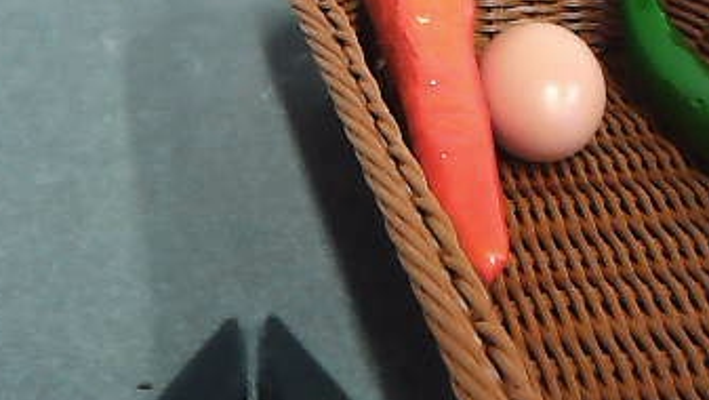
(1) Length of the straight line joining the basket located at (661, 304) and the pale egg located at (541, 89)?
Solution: 3.0 in
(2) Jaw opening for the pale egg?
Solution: 1.6 in
